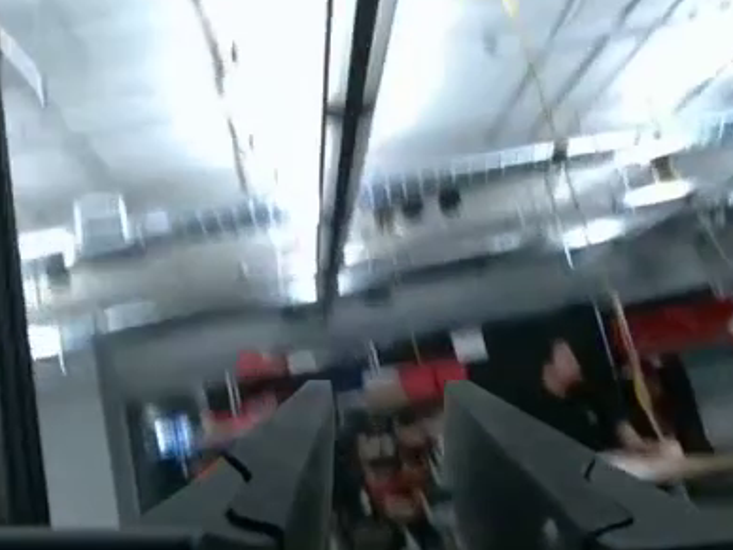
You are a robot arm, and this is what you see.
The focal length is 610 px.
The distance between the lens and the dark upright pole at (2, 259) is 746mm.
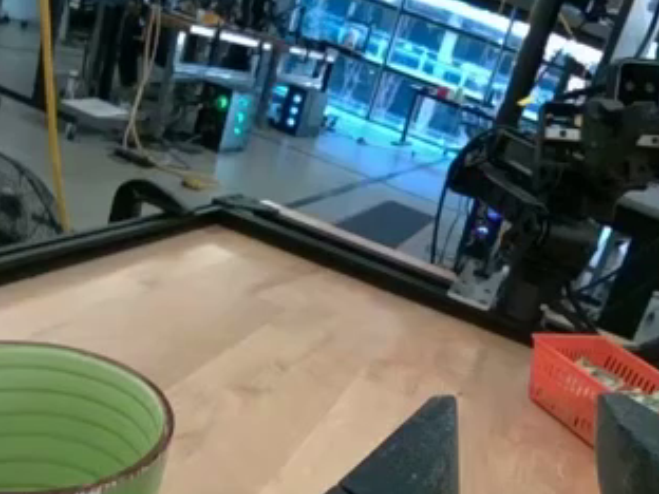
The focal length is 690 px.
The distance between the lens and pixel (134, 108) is 4370mm.
